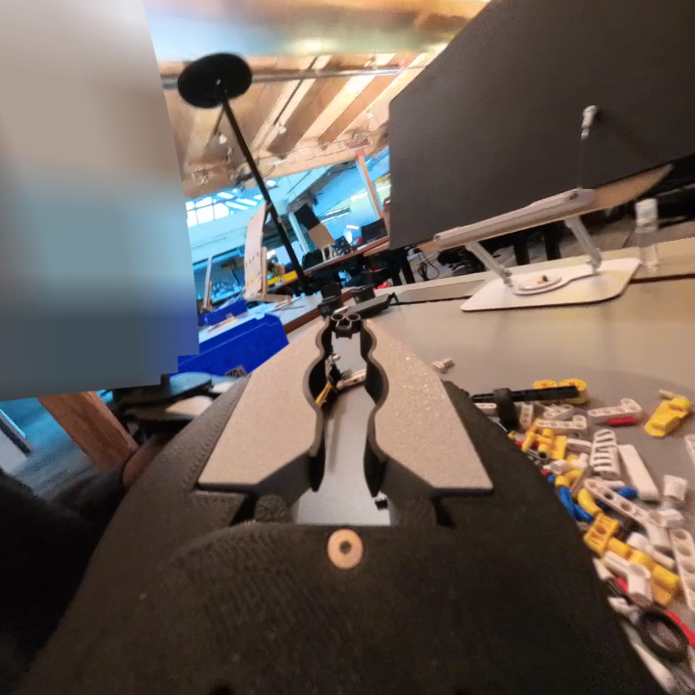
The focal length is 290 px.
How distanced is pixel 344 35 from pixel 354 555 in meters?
4.002

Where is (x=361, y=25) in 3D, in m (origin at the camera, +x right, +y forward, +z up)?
(0.131, 2.815, 3.108)

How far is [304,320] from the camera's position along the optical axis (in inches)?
39.89

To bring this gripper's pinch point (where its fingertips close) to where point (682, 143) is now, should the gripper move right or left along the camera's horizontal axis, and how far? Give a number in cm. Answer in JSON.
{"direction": "right", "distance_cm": 31.0}

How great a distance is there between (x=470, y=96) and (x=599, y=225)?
12.868 ft

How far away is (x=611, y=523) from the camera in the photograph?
158 mm

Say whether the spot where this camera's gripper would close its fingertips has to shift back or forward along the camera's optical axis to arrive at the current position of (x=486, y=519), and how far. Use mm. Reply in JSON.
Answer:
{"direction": "back", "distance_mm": 95}

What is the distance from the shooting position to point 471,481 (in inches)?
2.54

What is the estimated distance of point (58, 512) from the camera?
255 millimetres

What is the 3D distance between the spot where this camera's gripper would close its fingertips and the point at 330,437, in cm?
22.6

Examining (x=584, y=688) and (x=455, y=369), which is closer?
(x=584, y=688)

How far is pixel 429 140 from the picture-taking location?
0.502 meters

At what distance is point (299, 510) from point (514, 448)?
238 mm

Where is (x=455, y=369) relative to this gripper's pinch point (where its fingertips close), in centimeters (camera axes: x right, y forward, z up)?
(13.8, 22.0, -4.3)

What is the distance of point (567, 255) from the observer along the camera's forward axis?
2.805m

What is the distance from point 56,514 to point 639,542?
414 mm

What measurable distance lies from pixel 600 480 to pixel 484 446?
17.4 cm

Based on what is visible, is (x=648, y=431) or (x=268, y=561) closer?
(x=268, y=561)

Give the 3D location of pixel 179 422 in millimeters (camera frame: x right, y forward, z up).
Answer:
(-128, 222, -57)

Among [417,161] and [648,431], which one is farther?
[417,161]

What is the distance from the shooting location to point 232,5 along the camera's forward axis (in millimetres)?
2053

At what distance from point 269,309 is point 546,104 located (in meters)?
1.404

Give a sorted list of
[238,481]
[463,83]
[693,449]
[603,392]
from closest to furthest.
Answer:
[238,481] → [693,449] → [603,392] → [463,83]

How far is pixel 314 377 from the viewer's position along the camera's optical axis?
0.099 m

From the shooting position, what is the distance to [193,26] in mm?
1933

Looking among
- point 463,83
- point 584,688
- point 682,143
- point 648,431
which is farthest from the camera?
point 463,83

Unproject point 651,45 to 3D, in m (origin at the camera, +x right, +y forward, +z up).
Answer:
(0.291, 0.280, 0.290)
